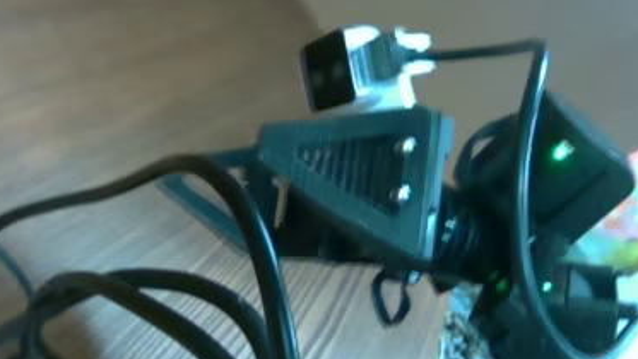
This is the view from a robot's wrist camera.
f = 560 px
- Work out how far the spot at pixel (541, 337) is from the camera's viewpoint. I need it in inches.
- roughly 11.8 inches
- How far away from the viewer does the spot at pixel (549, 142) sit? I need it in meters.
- roughly 0.297 meters
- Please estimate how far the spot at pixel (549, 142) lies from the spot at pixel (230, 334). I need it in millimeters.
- roughly 250 millimeters
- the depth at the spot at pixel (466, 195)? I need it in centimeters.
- roughly 32.1 centimeters
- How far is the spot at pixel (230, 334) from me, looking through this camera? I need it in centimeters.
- roughly 39.9 centimeters
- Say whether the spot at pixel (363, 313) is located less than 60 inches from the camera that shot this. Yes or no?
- yes
